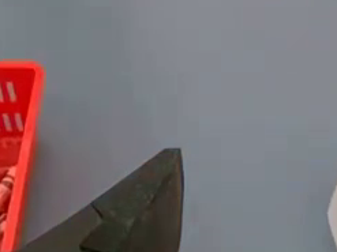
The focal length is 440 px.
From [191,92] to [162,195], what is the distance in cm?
24.7

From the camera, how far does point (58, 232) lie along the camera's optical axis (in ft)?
0.231

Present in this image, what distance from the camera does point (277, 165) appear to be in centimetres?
29.4

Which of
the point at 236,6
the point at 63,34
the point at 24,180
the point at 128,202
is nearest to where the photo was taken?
the point at 128,202

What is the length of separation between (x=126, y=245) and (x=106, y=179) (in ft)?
0.722

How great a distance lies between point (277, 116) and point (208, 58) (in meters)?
0.074

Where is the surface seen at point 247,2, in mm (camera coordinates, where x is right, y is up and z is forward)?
(72, 113, 394)

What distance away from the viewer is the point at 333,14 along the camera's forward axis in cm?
39.0

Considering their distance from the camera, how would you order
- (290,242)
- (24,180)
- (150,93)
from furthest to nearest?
1. (150,93)
2. (290,242)
3. (24,180)

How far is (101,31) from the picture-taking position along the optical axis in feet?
1.183

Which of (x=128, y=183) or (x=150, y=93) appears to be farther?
(x=150, y=93)

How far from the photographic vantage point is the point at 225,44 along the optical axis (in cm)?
35.9

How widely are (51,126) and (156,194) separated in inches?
9.30

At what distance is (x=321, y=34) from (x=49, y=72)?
22.6cm

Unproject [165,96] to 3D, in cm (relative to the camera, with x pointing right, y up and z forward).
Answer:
(-0.1, 2.2, 32.5)

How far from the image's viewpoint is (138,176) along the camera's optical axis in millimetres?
90

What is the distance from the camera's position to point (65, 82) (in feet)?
1.077

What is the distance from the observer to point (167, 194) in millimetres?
89

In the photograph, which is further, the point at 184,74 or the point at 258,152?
the point at 184,74

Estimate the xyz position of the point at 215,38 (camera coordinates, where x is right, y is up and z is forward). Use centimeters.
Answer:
(3.9, 7.2, 36.2)

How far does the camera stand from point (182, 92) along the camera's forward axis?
0.328 m

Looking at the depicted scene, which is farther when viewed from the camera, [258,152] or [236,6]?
[236,6]

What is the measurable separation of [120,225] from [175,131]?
23.8 centimetres
